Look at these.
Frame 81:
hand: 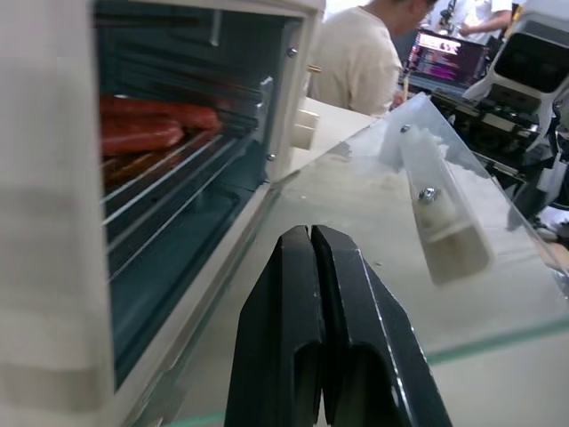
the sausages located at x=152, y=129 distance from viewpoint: 252 mm.
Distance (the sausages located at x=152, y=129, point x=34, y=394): 186 mm.
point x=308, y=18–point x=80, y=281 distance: 255 mm.
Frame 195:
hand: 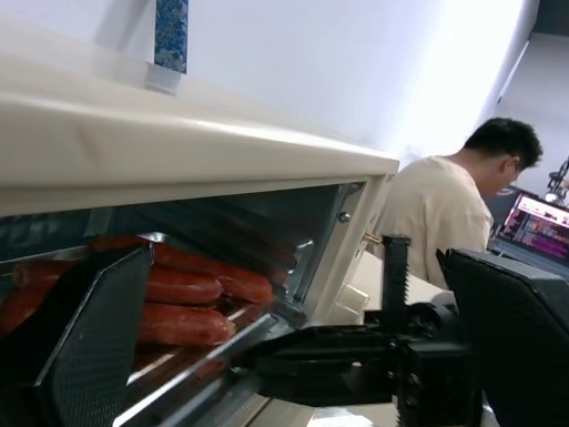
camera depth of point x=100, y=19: 560 mm.
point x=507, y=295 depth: 79 mm.
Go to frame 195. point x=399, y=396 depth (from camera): 188 mm.
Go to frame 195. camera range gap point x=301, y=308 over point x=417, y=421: 138 mm.
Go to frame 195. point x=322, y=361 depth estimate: 201 mm.
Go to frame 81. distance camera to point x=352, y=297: 64 mm.
